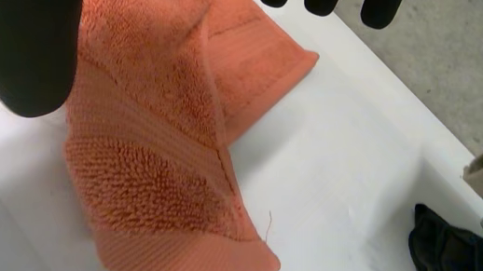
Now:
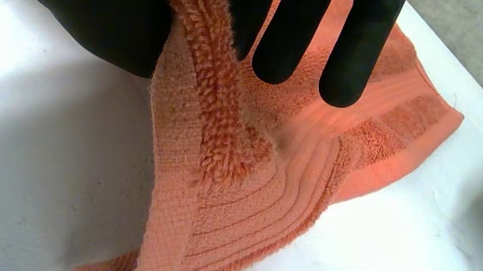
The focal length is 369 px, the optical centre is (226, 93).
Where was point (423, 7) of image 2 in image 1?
[349, 17]
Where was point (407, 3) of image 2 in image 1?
[334, 14]
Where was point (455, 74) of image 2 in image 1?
[382, 81]
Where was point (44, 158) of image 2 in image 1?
out of view
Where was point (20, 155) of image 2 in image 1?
out of view
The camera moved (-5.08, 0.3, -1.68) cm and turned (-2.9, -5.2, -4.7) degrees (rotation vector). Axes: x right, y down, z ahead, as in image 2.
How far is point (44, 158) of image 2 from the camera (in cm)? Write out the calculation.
In image 1: out of view, so can't triangulate
Depth ≈ 12.4 cm
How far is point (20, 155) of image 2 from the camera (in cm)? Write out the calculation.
In image 1: out of view, so can't triangulate
Depth ≈ 12.1 cm
